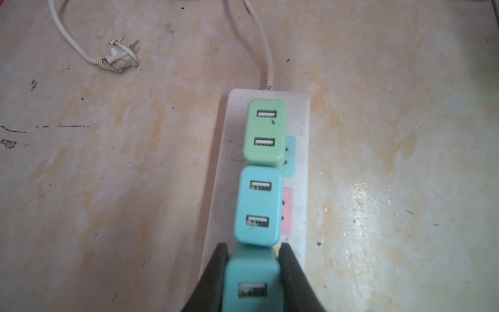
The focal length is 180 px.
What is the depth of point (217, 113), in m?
0.200
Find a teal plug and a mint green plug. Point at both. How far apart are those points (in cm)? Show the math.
Teal plug: at (258, 205), depth ≈ 9.7 cm
Mint green plug: at (266, 130), depth ≈ 10.7 cm
Offset in the image plane ≈ 4.1 cm
Depth offset = 10.7 - 9.7 = 1.0 cm
Straight-line distance = sqrt(offset in the image plane^2 + depth offset^2) = sqrt(4.1^2 + 1.0^2) = 4.2 cm
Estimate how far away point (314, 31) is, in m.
0.219
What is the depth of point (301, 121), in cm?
15.8
